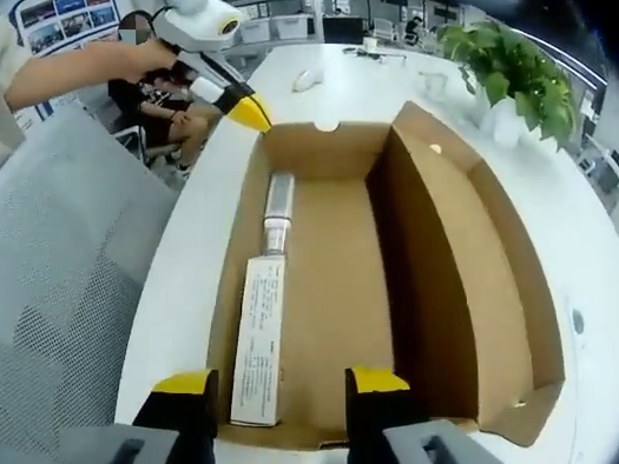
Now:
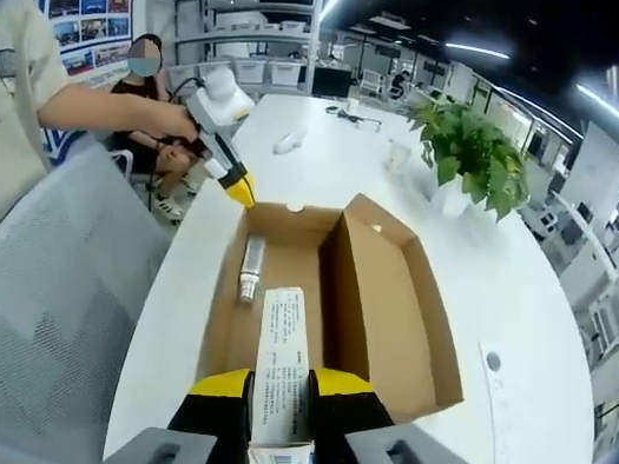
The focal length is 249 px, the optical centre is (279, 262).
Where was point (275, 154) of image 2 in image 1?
[295, 92]
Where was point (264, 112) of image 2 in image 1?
[277, 60]
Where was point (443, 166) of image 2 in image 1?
[491, 85]
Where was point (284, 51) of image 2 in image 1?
[288, 10]
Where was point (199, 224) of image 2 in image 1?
[210, 171]
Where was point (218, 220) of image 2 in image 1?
[235, 165]
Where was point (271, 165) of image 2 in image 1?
[293, 102]
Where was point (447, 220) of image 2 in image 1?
[503, 152]
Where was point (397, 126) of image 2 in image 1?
[423, 62]
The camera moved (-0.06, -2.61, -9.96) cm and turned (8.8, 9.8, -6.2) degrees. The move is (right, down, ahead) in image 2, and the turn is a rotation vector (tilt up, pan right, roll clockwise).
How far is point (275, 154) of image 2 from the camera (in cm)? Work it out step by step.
Same point in image 1: (295, 92)
Lens distortion: too large to triangulate
Depth ≈ 69.1 cm
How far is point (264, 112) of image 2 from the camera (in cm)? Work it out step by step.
Same point in image 1: (277, 60)
Lens distortion: too large to triangulate
Depth ≈ 102.6 cm
